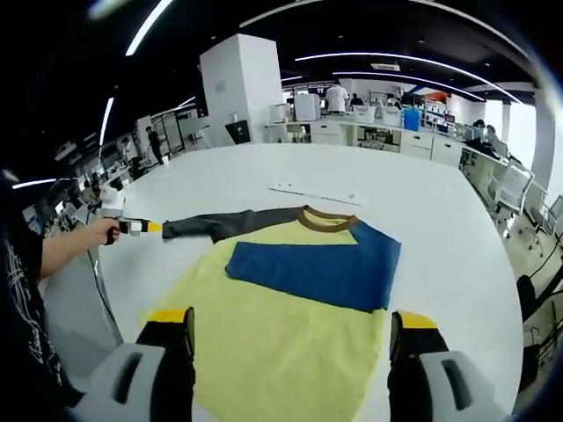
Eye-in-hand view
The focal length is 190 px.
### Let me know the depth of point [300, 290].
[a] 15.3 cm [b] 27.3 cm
b

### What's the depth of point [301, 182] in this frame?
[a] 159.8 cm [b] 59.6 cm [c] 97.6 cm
b

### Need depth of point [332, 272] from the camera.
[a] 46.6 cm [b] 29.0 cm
b

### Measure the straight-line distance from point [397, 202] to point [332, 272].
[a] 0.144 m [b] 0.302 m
b

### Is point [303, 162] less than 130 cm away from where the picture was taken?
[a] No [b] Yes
b

